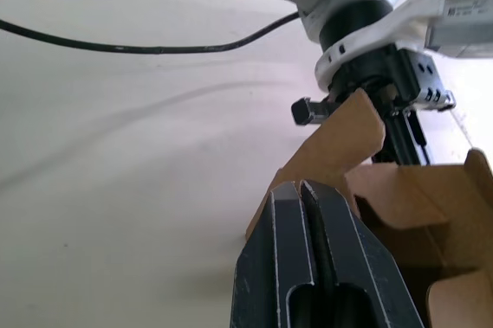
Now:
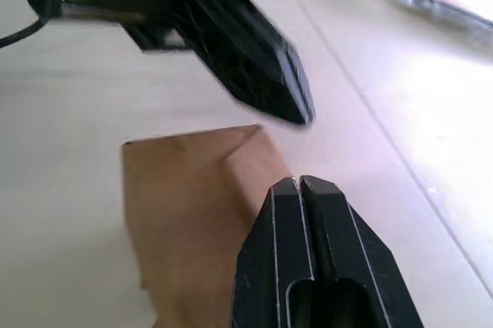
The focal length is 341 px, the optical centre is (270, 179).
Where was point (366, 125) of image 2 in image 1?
hidden
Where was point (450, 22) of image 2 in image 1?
out of view
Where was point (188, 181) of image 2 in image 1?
hidden
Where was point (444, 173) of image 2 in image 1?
out of view
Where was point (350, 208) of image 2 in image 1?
on the gripper
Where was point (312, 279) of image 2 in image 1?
on the gripper
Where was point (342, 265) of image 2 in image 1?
on the gripper
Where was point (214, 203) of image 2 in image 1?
hidden
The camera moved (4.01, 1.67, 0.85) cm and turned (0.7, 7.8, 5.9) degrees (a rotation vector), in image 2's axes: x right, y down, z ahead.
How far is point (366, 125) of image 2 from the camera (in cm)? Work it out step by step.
Match in image 1: hidden, so can't triangulate
Depth ≈ 28.8 cm
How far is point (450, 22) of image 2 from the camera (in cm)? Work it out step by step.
Match in image 1: out of view, so can't triangulate
Depth ≈ 41.2 cm
